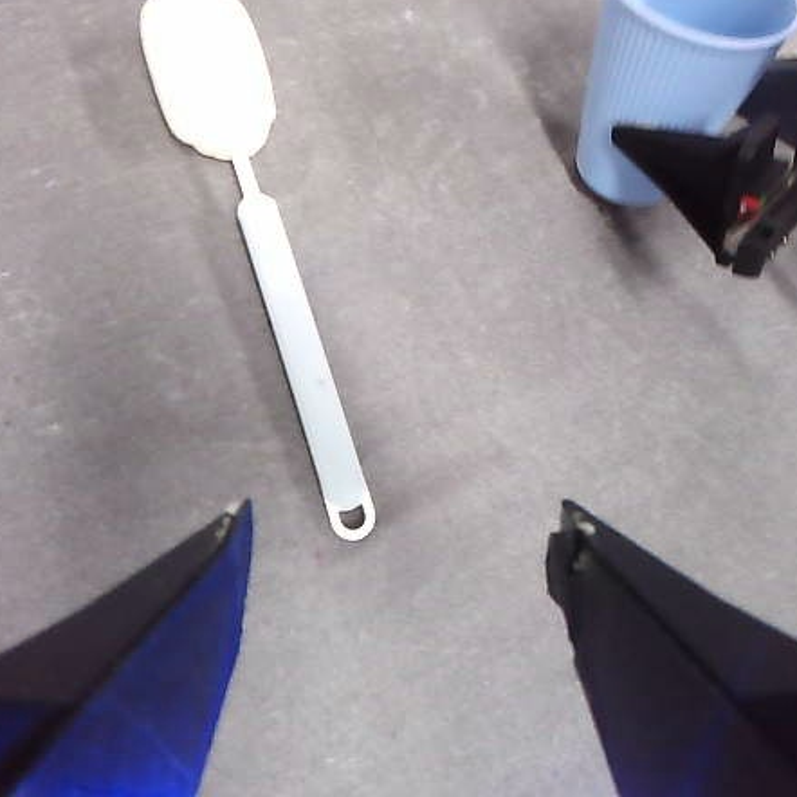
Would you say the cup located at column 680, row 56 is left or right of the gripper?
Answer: Right
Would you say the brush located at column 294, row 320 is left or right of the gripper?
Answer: Left
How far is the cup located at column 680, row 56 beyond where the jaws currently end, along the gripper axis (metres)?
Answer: Roughly 0.253 metres
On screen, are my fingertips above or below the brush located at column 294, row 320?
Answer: Below
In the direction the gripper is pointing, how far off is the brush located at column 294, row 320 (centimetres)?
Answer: Roughly 23.7 centimetres
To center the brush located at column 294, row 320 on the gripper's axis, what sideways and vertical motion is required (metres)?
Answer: Left 0.050 metres / down 0.038 metres
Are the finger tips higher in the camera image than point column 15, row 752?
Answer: Yes
